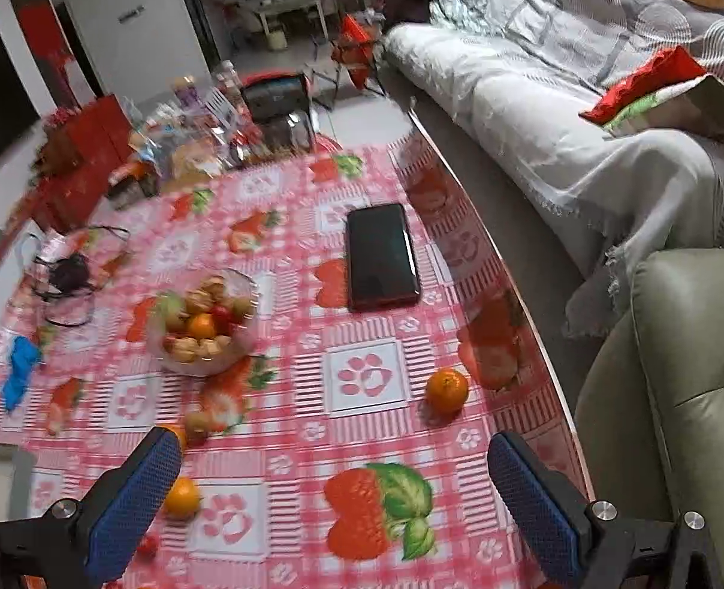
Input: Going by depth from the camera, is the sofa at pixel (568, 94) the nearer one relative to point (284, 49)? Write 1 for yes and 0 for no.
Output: 1
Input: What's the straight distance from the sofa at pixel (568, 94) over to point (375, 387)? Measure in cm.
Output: 116.3
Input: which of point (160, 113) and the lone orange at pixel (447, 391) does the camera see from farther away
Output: point (160, 113)
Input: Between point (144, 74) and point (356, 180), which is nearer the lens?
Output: point (356, 180)
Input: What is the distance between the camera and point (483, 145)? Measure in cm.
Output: 119.9
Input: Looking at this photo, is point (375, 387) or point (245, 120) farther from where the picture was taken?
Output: point (245, 120)
